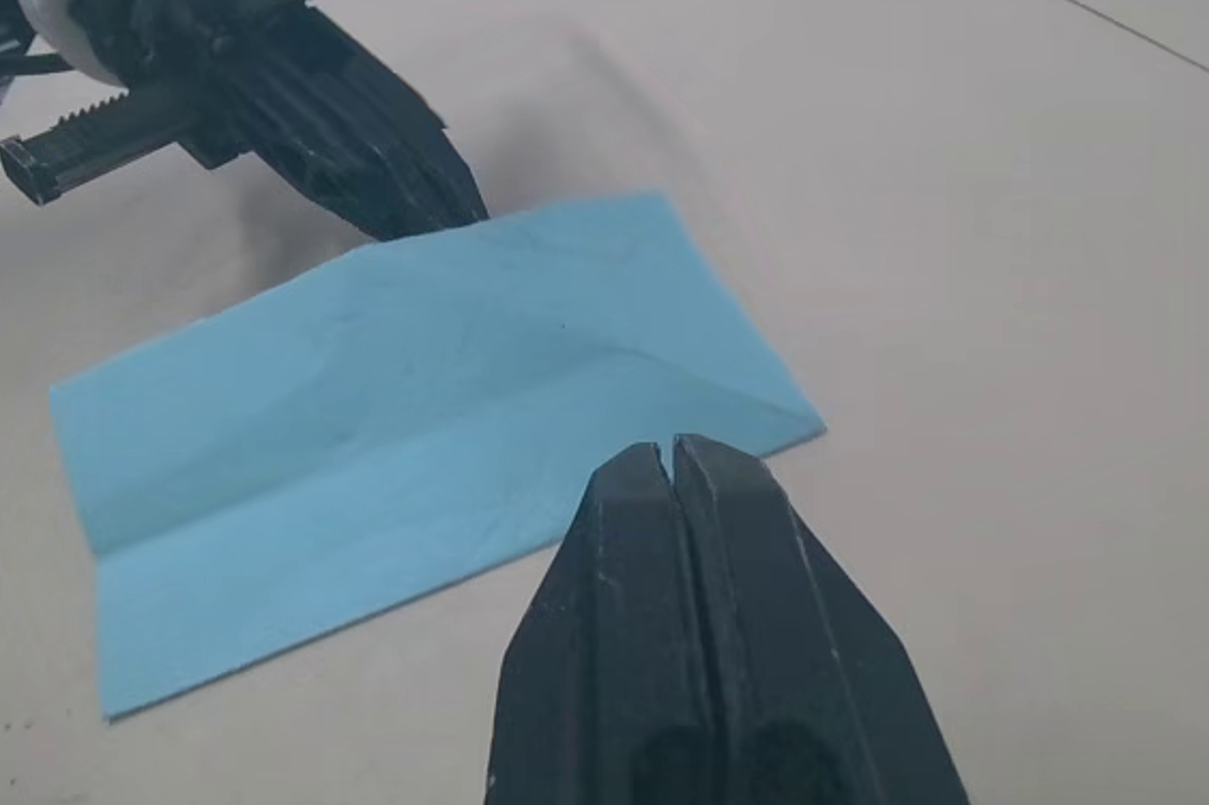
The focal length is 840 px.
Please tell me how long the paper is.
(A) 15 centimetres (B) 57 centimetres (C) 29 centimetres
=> A
